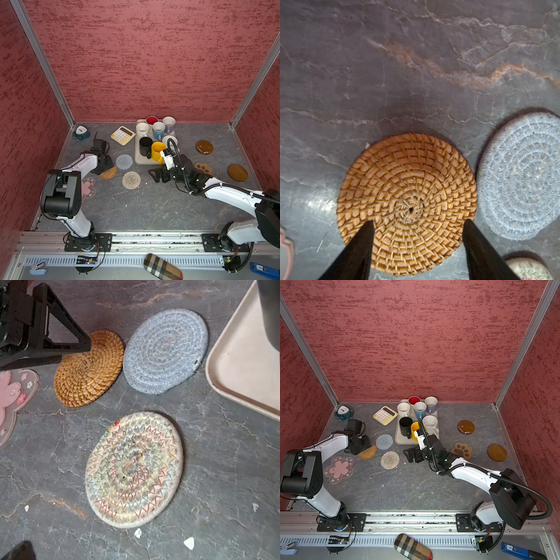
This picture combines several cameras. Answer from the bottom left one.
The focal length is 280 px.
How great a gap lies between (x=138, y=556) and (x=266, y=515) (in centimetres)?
11.1

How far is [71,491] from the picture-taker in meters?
0.31

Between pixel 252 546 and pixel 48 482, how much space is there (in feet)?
0.73

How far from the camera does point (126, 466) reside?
0.936 ft

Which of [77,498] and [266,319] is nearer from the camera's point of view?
[266,319]

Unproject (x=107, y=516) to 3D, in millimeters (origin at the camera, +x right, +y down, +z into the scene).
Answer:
(-28, 82, 273)

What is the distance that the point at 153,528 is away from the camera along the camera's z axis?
253 mm

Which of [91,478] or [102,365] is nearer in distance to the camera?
[91,478]

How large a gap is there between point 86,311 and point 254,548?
0.37 metres

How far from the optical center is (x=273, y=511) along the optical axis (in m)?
0.21

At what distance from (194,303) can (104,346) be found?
0.416ft

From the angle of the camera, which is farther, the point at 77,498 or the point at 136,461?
the point at 77,498

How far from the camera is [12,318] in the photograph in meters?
0.25

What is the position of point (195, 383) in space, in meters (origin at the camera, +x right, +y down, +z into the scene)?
(0.059, -0.037, 0.290)

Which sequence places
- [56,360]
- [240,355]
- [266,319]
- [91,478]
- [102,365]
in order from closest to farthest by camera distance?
[266,319]
[240,355]
[91,478]
[56,360]
[102,365]

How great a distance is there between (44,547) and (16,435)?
5.91 inches

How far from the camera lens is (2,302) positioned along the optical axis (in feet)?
0.86

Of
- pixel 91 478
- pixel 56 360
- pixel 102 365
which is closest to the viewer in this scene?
pixel 91 478

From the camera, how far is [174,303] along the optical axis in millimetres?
350

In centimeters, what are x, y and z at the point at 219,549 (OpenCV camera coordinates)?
(6.2, 9.2, 22.0)

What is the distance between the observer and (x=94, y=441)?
32.7 cm

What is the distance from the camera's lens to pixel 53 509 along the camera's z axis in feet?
1.04
